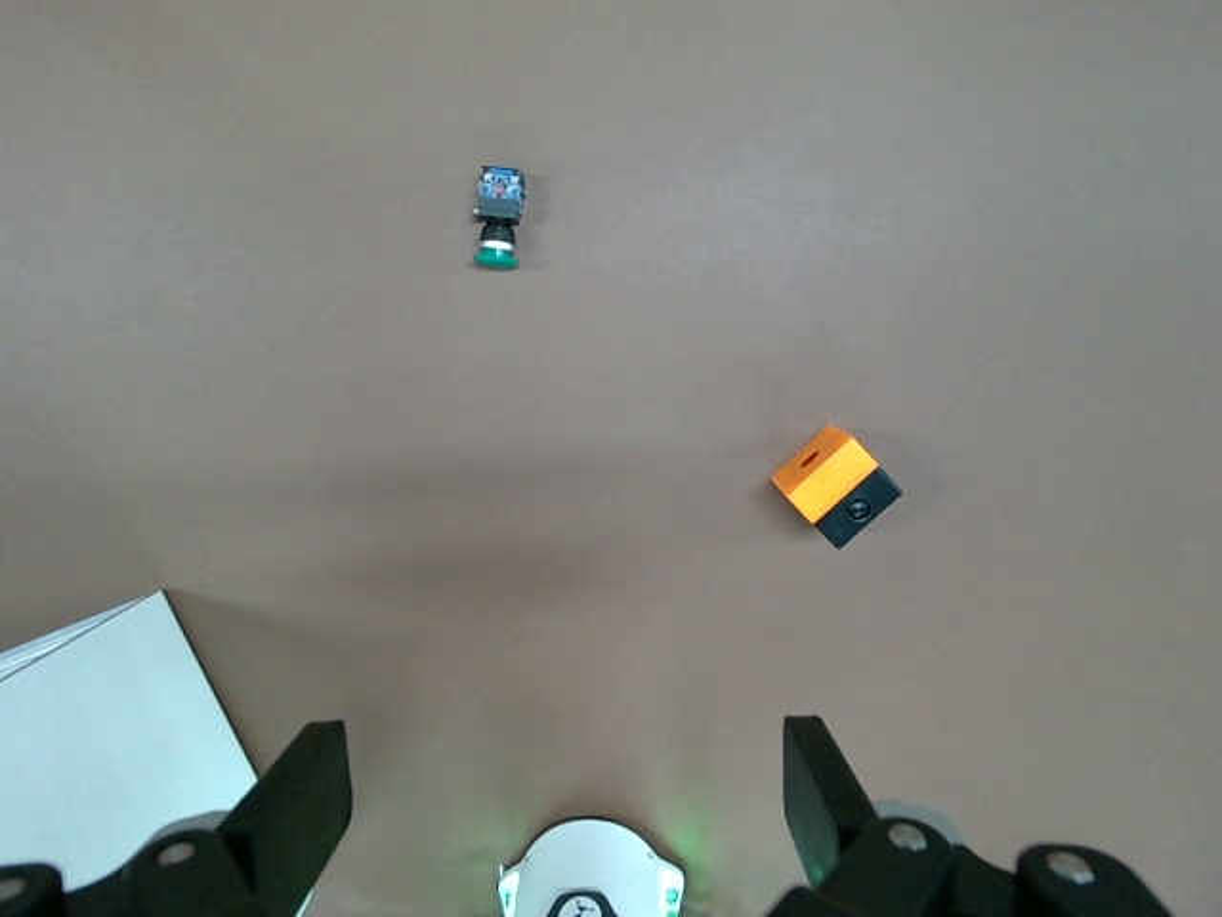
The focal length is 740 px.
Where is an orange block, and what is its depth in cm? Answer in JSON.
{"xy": [833, 463], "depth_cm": 59.6}
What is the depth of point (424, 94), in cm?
62.1
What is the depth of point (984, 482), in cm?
67.5
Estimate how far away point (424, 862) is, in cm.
76.4
